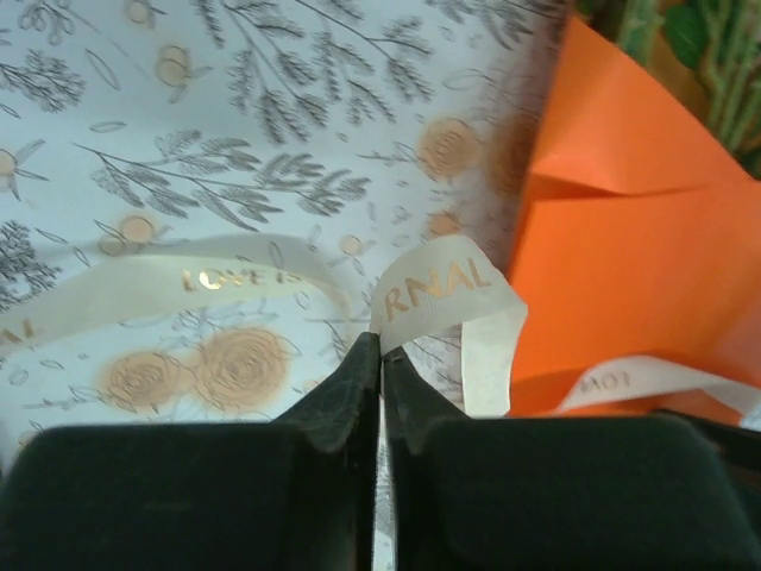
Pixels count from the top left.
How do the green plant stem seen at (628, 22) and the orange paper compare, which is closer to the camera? the green plant stem
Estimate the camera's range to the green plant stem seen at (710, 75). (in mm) 237 mm
